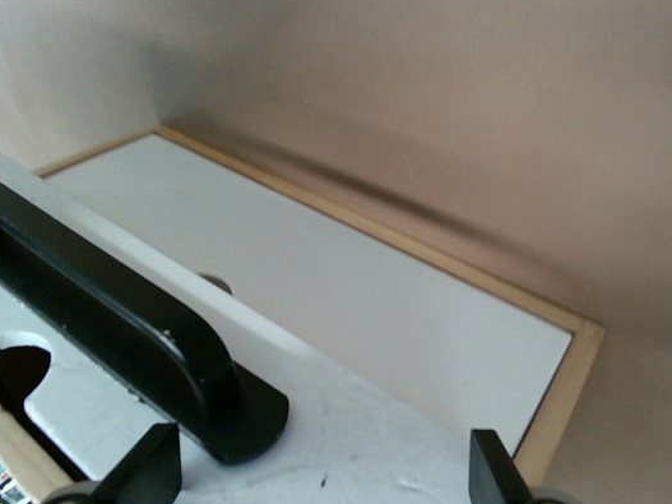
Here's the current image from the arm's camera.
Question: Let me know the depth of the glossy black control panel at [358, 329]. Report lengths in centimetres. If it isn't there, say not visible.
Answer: not visible

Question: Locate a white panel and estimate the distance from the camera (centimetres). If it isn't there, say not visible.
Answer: [371, 440], 16.3 cm

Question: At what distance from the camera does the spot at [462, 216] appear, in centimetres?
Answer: About 25.0 cm.

